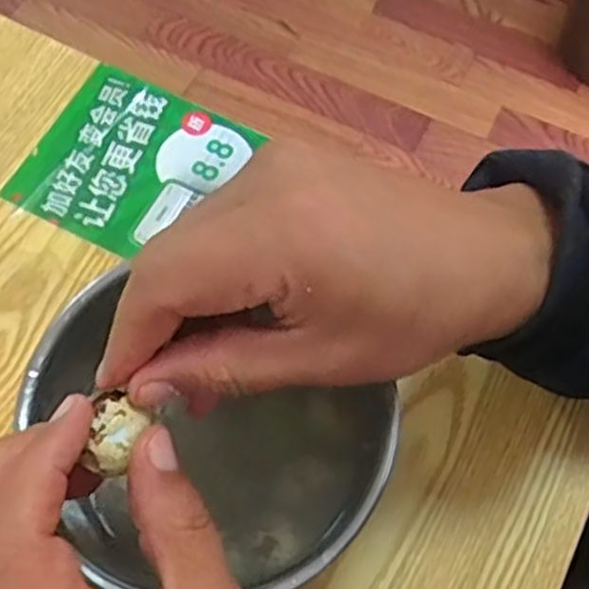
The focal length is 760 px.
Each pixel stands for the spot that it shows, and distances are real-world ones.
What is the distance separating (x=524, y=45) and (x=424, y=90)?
0.218m

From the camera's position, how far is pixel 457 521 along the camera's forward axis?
0.348m

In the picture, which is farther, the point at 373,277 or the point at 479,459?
the point at 479,459

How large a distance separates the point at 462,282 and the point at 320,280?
2.06 inches

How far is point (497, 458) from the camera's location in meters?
0.361

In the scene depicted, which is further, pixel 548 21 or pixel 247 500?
pixel 548 21

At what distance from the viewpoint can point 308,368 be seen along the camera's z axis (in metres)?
0.235

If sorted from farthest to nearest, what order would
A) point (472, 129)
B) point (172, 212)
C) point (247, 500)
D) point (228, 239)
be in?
point (472, 129), point (172, 212), point (247, 500), point (228, 239)

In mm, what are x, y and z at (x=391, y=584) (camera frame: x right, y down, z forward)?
(44, 132, 340)

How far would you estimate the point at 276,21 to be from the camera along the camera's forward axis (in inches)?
54.84

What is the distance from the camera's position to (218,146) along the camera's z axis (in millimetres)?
430

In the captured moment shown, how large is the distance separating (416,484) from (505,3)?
1.299 m

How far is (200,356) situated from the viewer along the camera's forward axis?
0.234 metres

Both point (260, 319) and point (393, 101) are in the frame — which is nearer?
point (260, 319)

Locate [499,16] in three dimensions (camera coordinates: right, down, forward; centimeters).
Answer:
(38.6, -52.2, 140.8)

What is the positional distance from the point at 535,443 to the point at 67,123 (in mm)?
307

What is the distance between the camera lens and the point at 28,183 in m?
0.427

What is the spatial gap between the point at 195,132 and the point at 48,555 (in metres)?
0.279

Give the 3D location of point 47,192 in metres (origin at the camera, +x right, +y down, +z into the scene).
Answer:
(-0.132, -0.055, 0.424)

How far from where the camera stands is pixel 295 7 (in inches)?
54.97

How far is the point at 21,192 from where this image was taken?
425 mm

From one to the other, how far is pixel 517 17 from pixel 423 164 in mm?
373

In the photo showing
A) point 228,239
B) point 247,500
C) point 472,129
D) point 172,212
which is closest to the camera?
point 228,239
